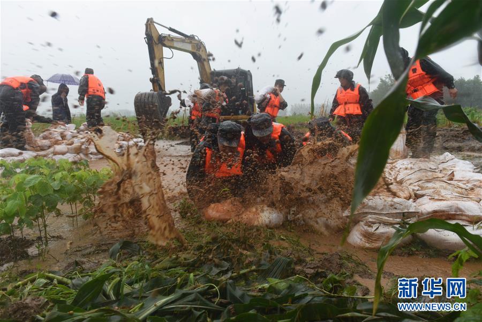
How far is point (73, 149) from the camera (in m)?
6.695
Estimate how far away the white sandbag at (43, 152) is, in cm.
607.4
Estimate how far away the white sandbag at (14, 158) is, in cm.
520.7
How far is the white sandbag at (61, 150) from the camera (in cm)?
633.2
